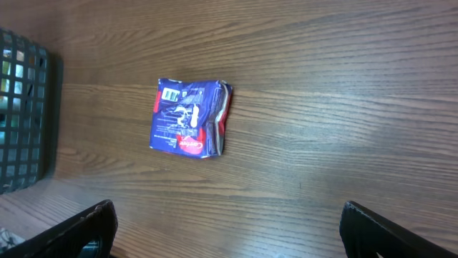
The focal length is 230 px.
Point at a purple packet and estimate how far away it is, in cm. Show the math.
Pixel: (191, 104)
Opposite edges: (183, 155), (195, 82)
Apparent size = sqrt((195 - 183)**2 + (155 - 82)**2) = 74 px
Real size ~ 12.0 cm
Depth = focal length * real size / apparent size = 230 * 12.0 / 74 = 37.3 cm
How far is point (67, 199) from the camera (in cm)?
56.4
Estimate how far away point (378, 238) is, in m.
0.071
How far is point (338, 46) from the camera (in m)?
0.342
